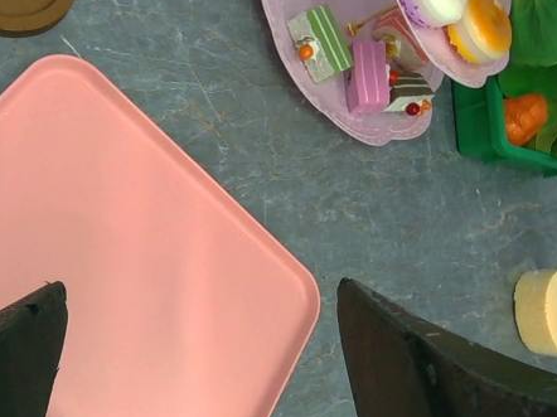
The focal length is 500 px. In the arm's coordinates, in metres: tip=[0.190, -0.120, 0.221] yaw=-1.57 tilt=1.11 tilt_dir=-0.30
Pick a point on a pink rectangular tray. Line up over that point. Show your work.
Pink rectangular tray: at (63, 187)
Going straight down, the gripper lands at: (39, 307)
Gap right in the image ≈ 0.012 m
Gap up in the image ≈ 0.084 m
Image right, in the arm's axes = (cos(yaw), sin(yaw)) = (cos(-1.57), sin(-1.57)) = (0.001, -1.000)
Image up, in the arm's axes = (-sin(yaw), cos(yaw)) = (1.000, 0.001)
Move = gap right × image right + gap up × image up = 0.012 × (0.001, -1.000) + 0.084 × (1.000, 0.001) = (0.084, -0.012) m
Goal = tip + move = (0.190, -0.120) + (0.084, -0.012) = (0.274, -0.132) m
Distance to move = √(0.084² + (-0.012)²) = 0.085 m
Lined up to begin with (within 0.02 m)? 0.085 ≥ 0.02, so no
